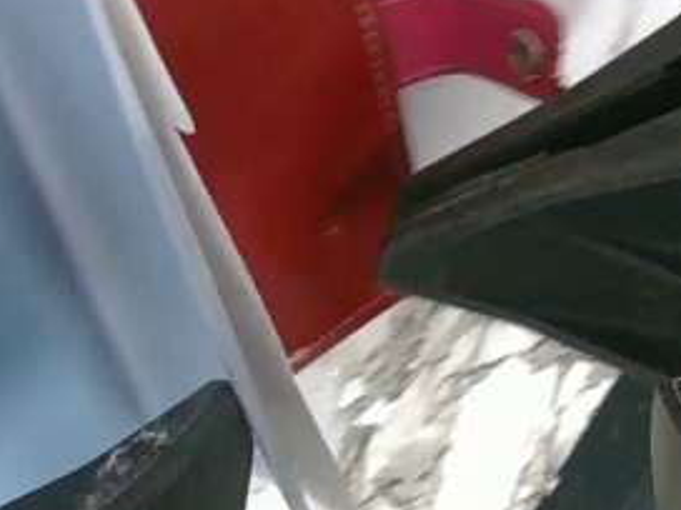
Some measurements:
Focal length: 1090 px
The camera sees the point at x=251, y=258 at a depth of 22.2 cm.
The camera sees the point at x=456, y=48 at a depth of 24.7 cm.
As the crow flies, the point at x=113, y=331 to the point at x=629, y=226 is 9.3 cm.
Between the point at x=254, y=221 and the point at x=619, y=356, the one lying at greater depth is the point at x=254, y=221.
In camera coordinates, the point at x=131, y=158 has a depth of 16.0 cm.
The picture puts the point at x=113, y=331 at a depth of 20.1 cm.
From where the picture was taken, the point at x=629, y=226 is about 17.6 cm away.
